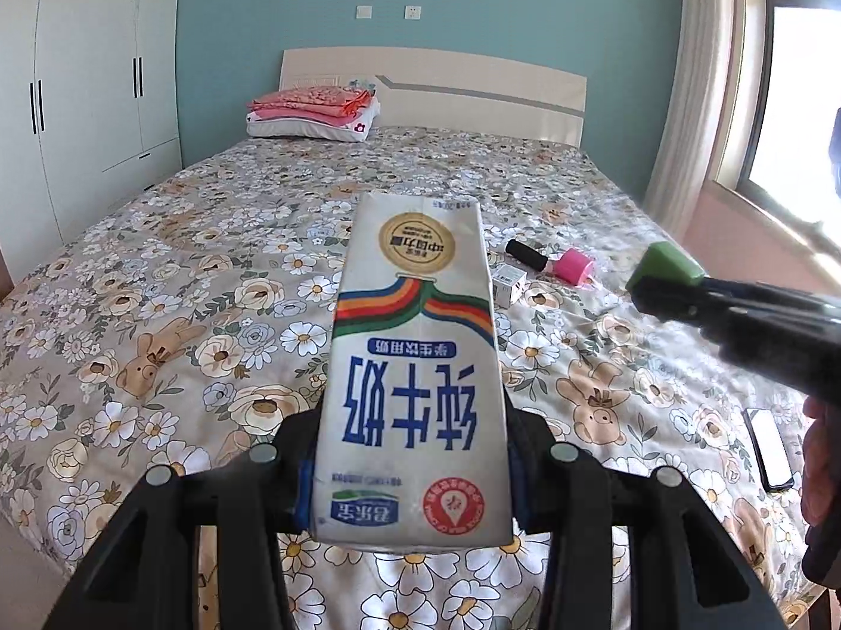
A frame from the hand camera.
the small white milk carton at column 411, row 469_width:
46 mm
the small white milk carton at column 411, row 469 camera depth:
78 mm
